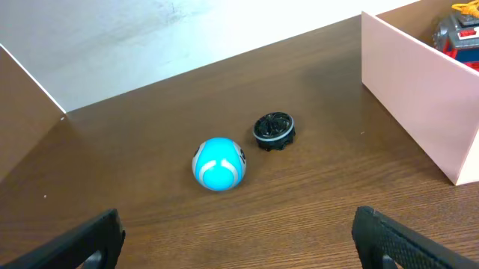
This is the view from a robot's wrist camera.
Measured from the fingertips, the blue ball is 156 millimeters away.
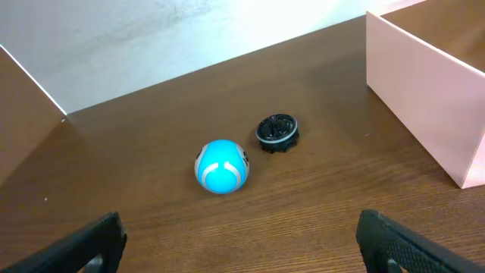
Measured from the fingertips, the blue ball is 156 millimeters away.
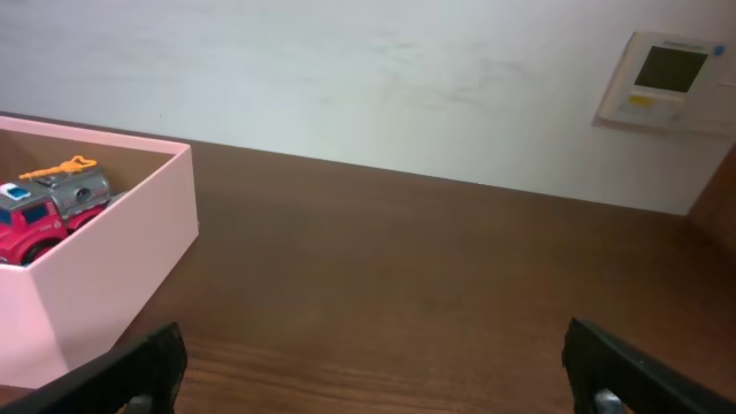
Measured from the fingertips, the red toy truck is 336 millimeters away.
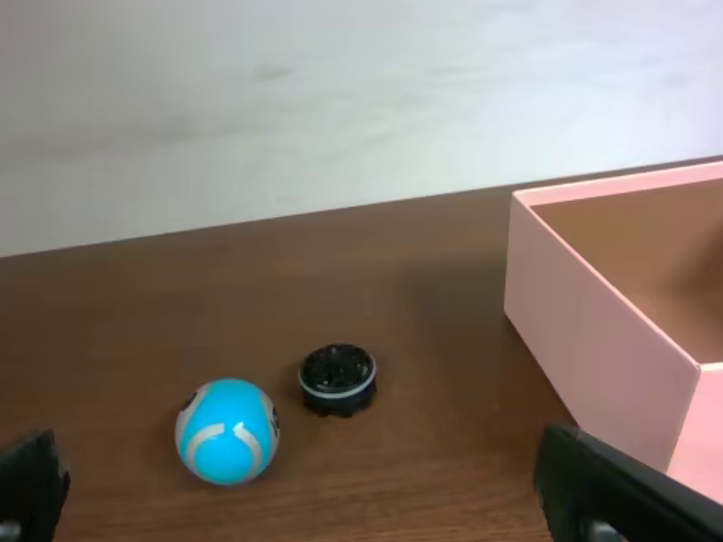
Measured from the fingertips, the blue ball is 186 millimeters away.
